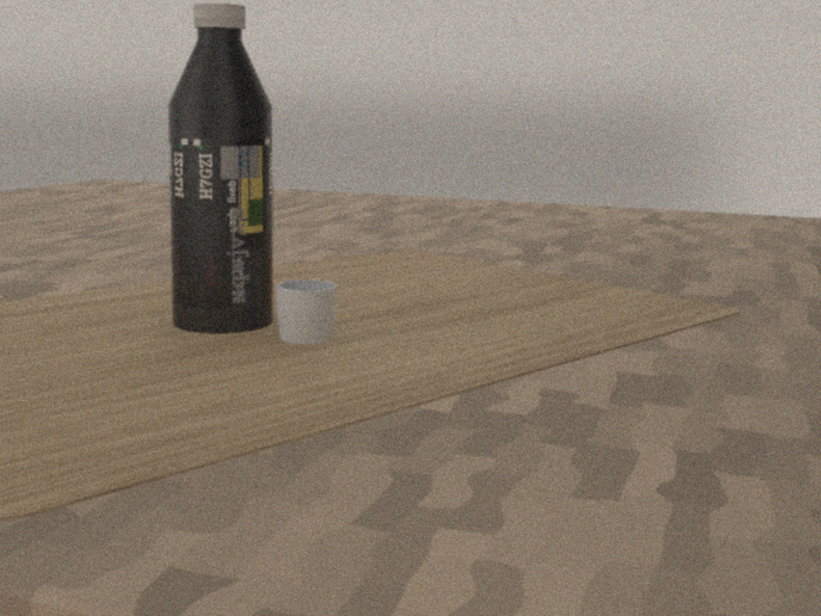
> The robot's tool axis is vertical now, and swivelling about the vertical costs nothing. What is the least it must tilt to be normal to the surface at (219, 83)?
About 65 degrees
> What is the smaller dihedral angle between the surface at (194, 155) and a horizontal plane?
About 90 degrees
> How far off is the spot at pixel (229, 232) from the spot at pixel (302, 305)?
About 0.062 meters
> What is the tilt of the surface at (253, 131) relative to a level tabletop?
About 90 degrees
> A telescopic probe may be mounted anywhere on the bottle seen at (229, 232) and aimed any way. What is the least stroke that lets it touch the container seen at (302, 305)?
About 0.017 meters
